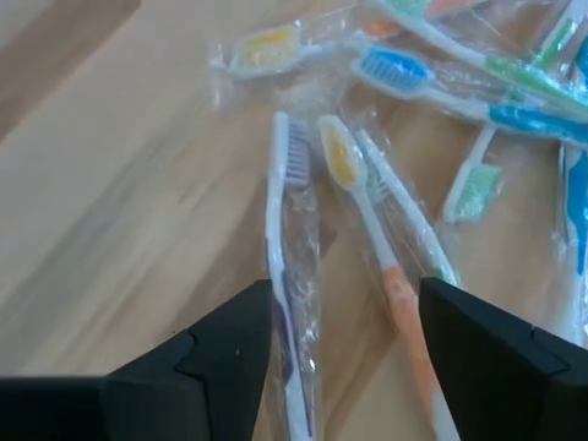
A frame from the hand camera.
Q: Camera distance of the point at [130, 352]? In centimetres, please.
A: About 14.8 centimetres from the camera.
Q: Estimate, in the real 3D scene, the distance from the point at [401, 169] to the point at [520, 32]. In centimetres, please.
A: Roughly 10.3 centimetres.
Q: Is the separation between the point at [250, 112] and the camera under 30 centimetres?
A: Yes
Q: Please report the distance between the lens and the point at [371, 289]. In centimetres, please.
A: I'd say 16.2 centimetres.
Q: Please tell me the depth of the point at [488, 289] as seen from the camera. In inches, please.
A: Its depth is about 6.6 inches.
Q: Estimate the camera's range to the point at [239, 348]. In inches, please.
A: Roughly 2.8 inches from the viewpoint.
